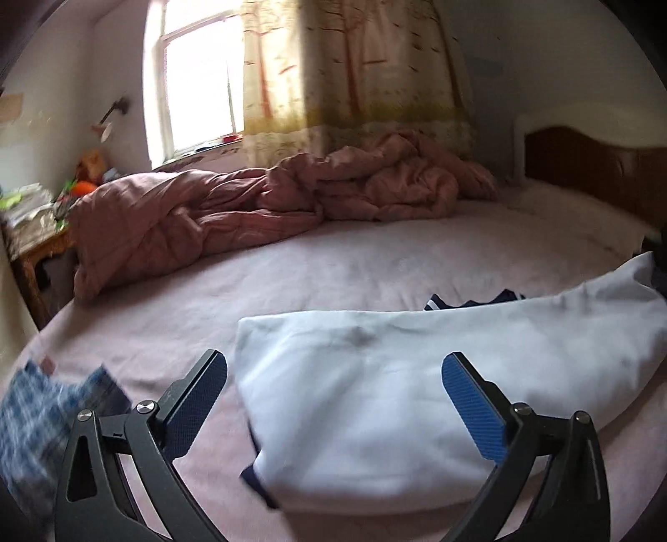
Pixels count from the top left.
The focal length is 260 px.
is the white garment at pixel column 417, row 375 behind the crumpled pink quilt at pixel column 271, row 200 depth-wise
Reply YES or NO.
NO

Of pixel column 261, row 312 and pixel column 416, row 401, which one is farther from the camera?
pixel column 261, row 312

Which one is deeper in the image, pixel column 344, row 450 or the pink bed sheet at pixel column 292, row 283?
pink bed sheet at pixel column 292, row 283

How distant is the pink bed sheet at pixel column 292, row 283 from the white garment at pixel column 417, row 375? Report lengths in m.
0.29

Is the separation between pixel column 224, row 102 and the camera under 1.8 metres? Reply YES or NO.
YES

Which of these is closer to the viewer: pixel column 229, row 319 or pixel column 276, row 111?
pixel column 229, row 319

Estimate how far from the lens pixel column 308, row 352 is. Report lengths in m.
0.21

